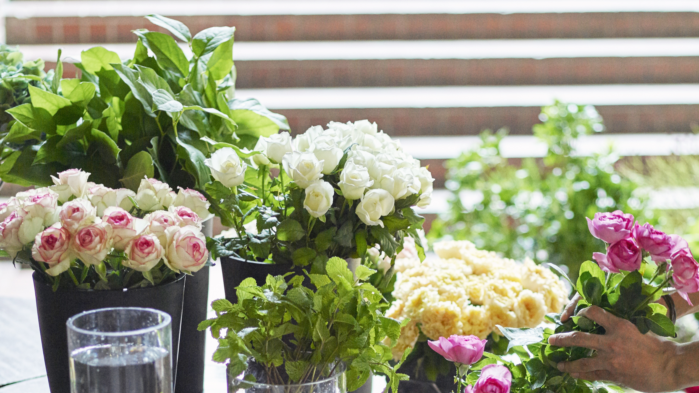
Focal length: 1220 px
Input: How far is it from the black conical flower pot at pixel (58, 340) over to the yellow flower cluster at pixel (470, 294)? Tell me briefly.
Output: Best guess: 0.71 meters.
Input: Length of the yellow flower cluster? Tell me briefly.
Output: Around 0.30 meters, longest side.
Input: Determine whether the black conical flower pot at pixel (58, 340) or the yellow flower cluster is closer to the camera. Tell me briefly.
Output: Looks like the black conical flower pot.
